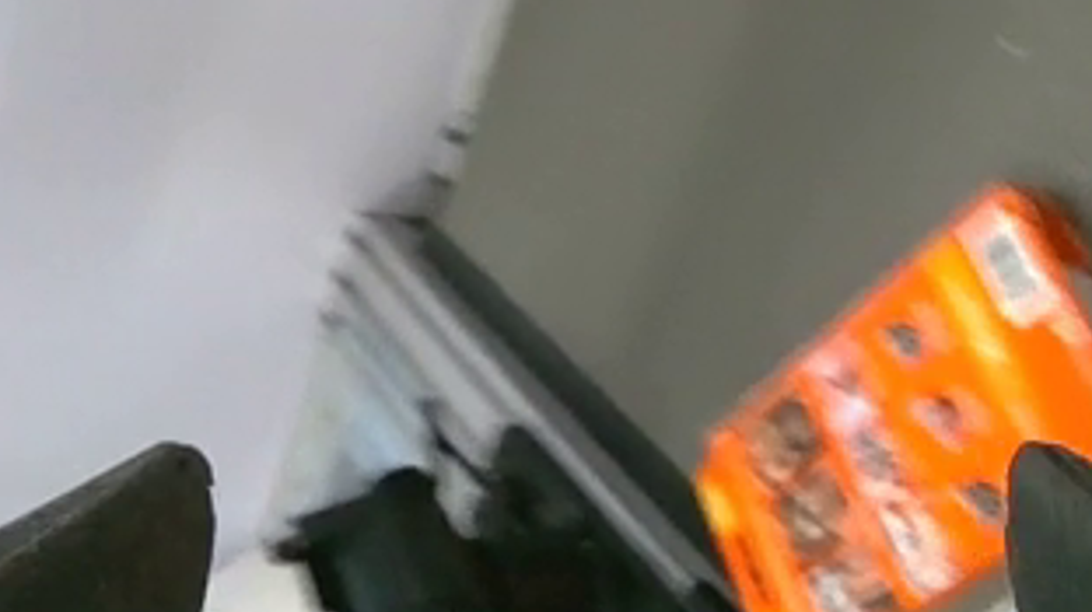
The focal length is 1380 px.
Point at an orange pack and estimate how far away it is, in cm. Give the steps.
Pixel: (855, 480)
Edges: (838, 321), (999, 563)
Apparent size = sqrt((999 - 838)^2 + (563 - 321)^2) = 291 px
Actual size ≈ 10.4 cm
Depth = focal length * actual size / apparent size = 1380 * 10.4 / 291 = 49.3 cm
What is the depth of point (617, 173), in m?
0.65
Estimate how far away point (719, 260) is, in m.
0.59
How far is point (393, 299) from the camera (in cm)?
80.2
